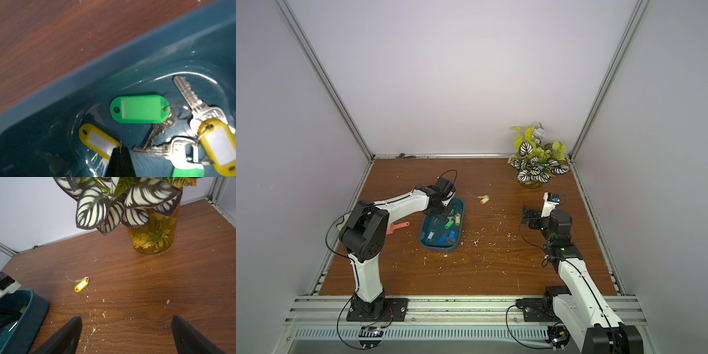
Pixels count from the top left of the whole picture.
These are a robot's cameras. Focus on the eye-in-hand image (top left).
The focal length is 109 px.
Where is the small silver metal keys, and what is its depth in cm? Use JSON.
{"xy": [192, 98], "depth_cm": 8.0}
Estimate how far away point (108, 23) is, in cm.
8.7
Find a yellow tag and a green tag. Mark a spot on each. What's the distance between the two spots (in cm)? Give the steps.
Yellow tag: pixel (99, 141), depth: about 9.7 cm
Green tag: pixel (139, 108), depth: about 8.7 cm
Difference across the image: about 4.4 cm
Depth difference = 9.7 - 8.7 = 1.0 cm
Total distance = sqrt(difference across the image^2 + depth difference^2) = sqrt(4.4^2 + 1.0^2) = 4.5 cm
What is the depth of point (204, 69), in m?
0.074
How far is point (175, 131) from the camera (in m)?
0.089
